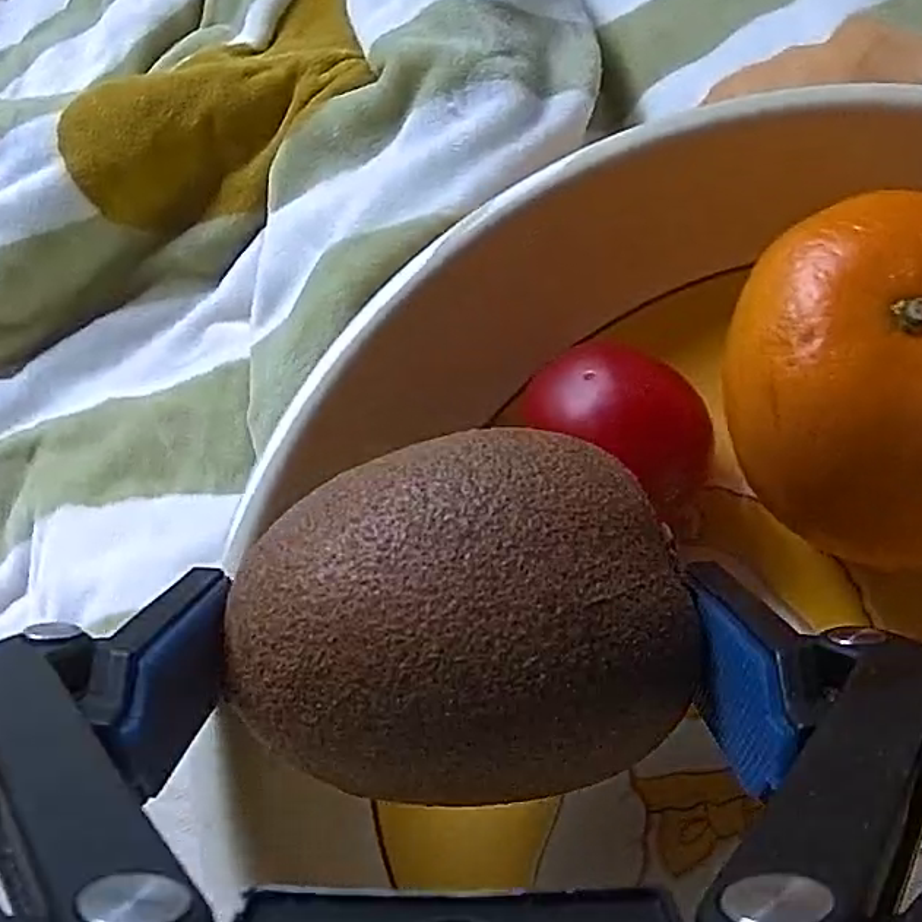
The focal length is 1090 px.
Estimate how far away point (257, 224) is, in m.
0.521
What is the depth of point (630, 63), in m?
0.528
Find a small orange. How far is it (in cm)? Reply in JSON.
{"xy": [906, 358], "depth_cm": 13.8}
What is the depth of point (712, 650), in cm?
12.1
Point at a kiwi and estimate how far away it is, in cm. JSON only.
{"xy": [468, 623], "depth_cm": 11.8}
